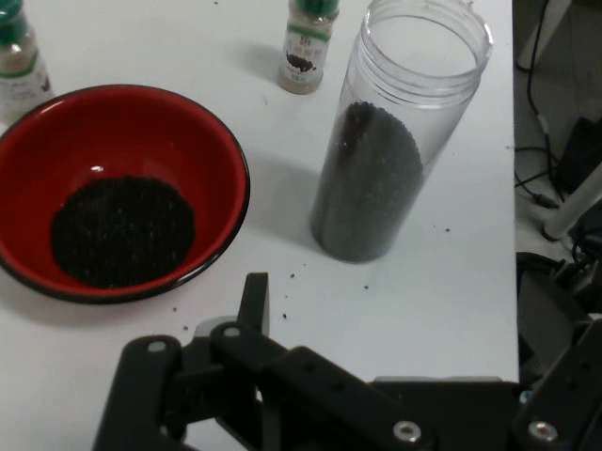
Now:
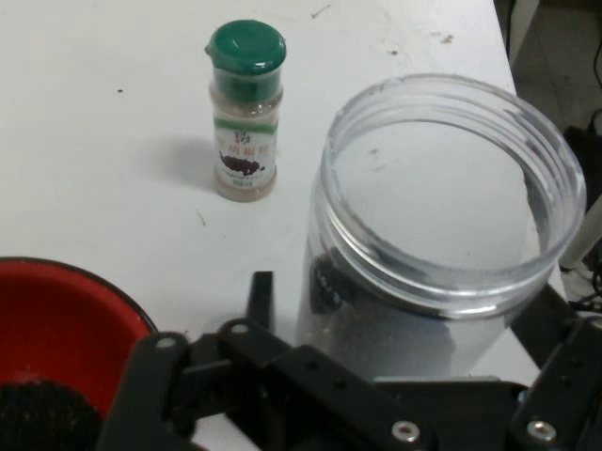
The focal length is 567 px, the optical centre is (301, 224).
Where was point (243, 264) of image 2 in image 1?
[290, 135]
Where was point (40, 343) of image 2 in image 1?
[156, 151]
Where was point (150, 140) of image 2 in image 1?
[233, 41]
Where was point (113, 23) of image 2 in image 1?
out of view
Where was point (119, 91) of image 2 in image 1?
[216, 3]
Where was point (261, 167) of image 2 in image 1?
[314, 67]
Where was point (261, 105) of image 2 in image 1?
[321, 18]
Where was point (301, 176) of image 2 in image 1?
[340, 83]
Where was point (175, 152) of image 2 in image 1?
[251, 53]
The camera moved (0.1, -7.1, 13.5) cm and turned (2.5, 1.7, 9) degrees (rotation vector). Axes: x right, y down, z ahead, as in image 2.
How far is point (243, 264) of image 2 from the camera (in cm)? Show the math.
In image 1: (290, 135)
Lens distortion: small
Without the rotation = (290, 135) rotated by (-2.5, -1.7, -9) degrees = (262, 164)
Parallax in y = 164 - 264 = -100 px
Pixels from centre = 164 - 224 = -60 px
Depth = (focal length * move down - pixels from centre * move ahead) / parallax = (567 * (-7.1) - (-60) * 13.5) / (-100) = (-4025.7 - (-810)) / (-100) = -3215.7 / (-100) = 32.2 cm
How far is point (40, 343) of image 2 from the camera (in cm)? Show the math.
In image 1: (156, 151)
Lens distortion: small
Without the rotation = (156, 151) rotated by (-2.5, -1.7, -9) degrees = (131, 200)
Parallax in y = 200 - 343 = -143 px
Pixels from centre = 200 - 224 = -24 px
Depth = (focal length * move down - pixels from centre * move ahead) / parallax = (567 * (-7.1) - (-24) * 13.5) / (-143) = (-4025.7 - (-324)) / (-143) = -3701.7 / (-143) = 25.9 cm
